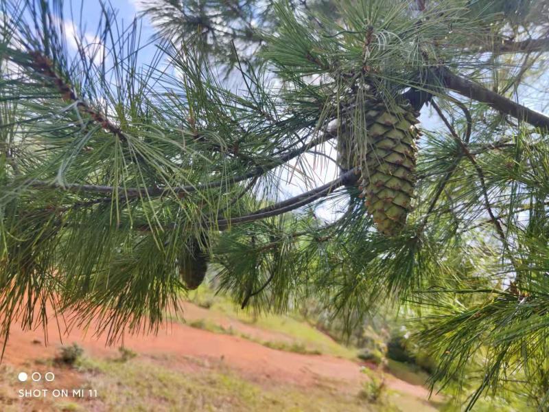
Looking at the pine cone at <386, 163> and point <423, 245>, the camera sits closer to the pine cone at <386, 163>.
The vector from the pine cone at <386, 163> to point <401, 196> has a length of four centimetres.
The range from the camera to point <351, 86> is fifty-seven centimetres.
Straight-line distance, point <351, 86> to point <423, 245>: thirty-seven centimetres.
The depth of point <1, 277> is sixty-one centimetres.
